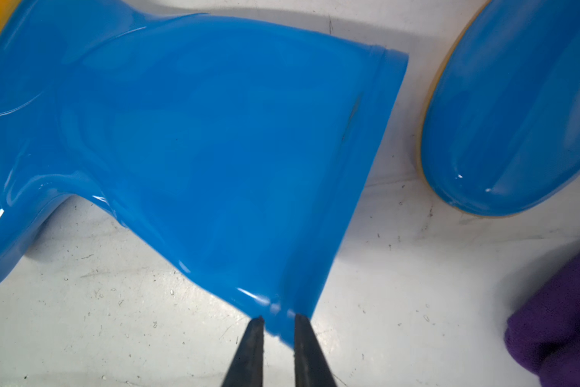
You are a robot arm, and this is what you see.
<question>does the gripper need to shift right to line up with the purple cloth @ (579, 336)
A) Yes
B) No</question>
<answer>A</answer>
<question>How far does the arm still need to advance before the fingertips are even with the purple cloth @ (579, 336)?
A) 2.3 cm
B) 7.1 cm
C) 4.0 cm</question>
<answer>A</answer>
